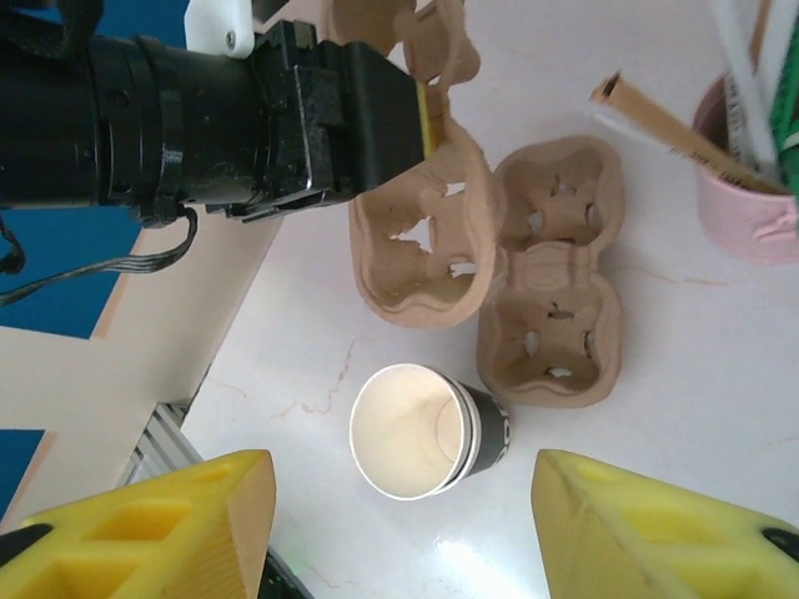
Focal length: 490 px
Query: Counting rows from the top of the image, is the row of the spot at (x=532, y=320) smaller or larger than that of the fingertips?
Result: smaller
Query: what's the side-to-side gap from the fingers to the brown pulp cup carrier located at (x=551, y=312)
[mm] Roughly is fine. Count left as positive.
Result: -124
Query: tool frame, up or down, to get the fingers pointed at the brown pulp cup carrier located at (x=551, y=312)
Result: down
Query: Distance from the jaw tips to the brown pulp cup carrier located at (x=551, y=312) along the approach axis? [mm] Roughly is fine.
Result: 292
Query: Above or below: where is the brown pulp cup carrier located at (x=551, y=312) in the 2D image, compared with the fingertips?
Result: above
